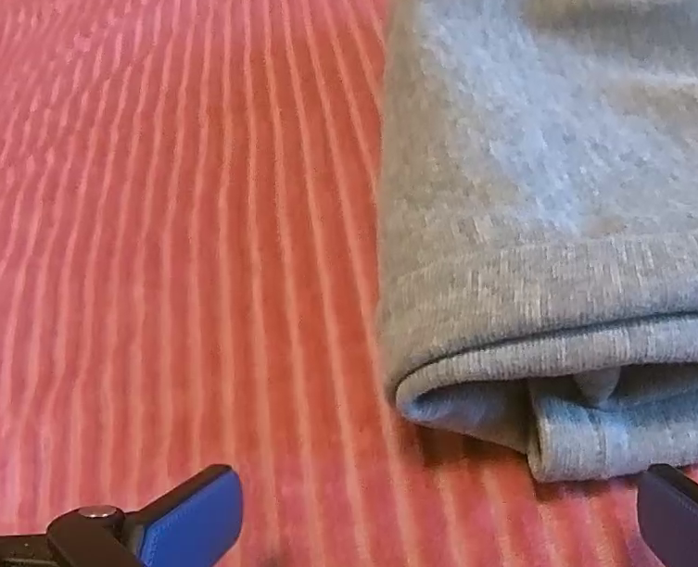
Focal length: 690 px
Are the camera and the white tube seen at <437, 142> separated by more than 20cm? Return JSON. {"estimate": null}
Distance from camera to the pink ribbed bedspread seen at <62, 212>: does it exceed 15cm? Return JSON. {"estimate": true}
